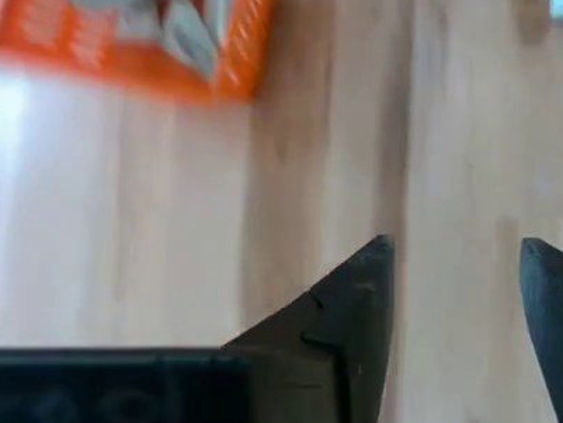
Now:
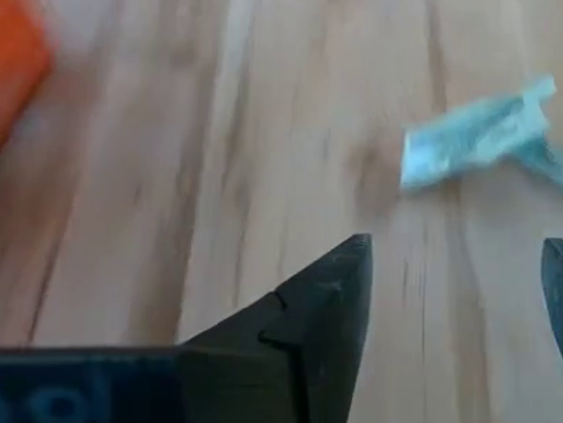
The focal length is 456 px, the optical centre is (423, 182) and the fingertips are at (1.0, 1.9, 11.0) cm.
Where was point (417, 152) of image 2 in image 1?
out of view
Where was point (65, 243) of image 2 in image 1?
[336, 62]
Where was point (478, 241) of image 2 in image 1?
out of view
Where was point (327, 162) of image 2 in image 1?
out of view
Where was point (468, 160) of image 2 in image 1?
out of view
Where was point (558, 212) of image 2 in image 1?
out of view
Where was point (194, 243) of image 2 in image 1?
[414, 58]
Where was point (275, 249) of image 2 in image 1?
[466, 67]
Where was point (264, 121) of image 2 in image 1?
out of view
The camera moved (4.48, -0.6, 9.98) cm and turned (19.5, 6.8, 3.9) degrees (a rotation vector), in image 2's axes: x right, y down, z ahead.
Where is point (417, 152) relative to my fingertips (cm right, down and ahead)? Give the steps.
In image 1: out of view, so can't triangulate
Estimated depth: about 17.6 cm
Right of the camera = (x - centre x) * depth / focal length = (417 - 423) * 17.6 / 456 = -0.2 cm
Down from the camera = (y - centre y) * depth / focal length = (152 - 182) * 17.6 / 456 = -1.2 cm
From the fingertips = (right, down, depth) - fingertips = (-0.2, -1.2, 17.6) - (1.0, 1.9, 11.0) = (-1.2, -3.1, 6.6) cm
Is that point where the fingertips would close? no
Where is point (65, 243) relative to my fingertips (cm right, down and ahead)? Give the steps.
In image 1: (336, 62)
Lens distortion: small
Corrected for the turn = (336, 62) rotated by (-19.5, -6.8, -3.9) degrees = (278, 227)
Parallax in x = 278 - 65 = 213 px
Pixels from centre = 278 - 423 = -145 px
Depth = (focal length * move right - pixels from centre * move ahead) / parallax = (456 * 4.48 - (-145) * 9.98) / 213 = (2042.88 - (-1447.1)) / 213 = 3489.98 / 213 = 16.4 cm
Right of the camera: about -13.1 cm
Down from the camera: about 2.2 cm
From the fingertips = (right, down, depth) - fingertips = (-13.1, 2.2, 16.4) - (1.0, 1.9, 11.0) = (-14.1, 0.3, 5.4) cm
Is that point where the fingertips would close? no
